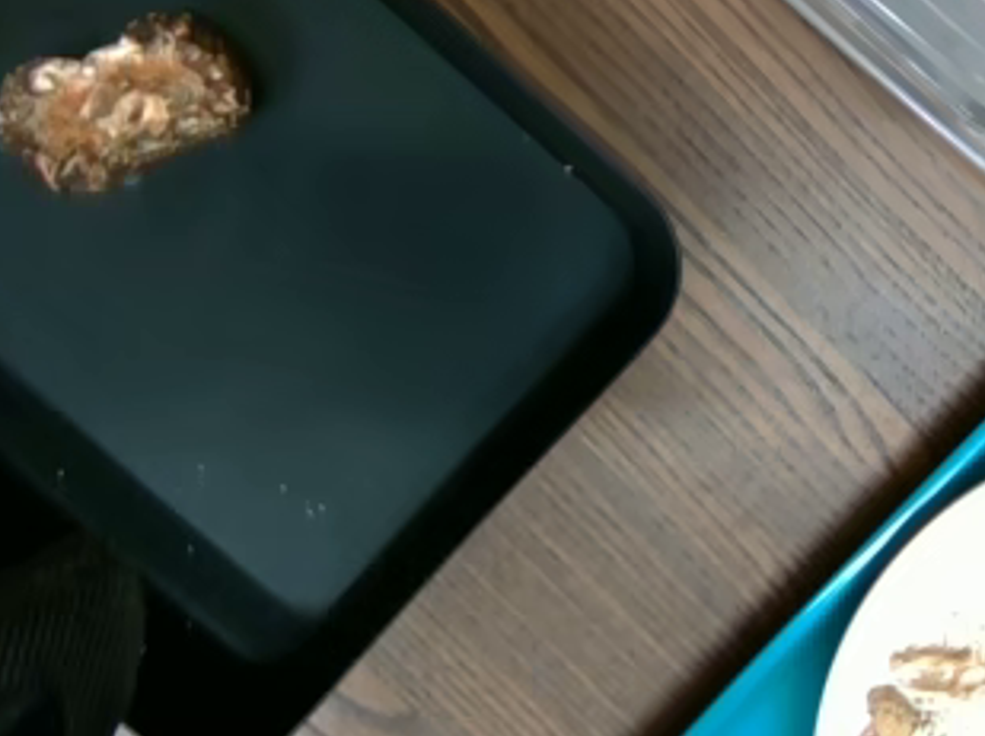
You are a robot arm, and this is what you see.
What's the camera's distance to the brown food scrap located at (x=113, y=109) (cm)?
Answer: Looks like 27.2 cm.
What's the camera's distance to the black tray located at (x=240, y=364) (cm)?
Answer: Looks like 29.6 cm.
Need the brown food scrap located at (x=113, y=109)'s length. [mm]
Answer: It's 64 mm long.
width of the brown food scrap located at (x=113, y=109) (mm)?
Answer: Something like 32 mm.
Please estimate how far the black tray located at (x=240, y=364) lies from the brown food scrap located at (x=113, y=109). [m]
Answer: Straight line: 0.079 m.
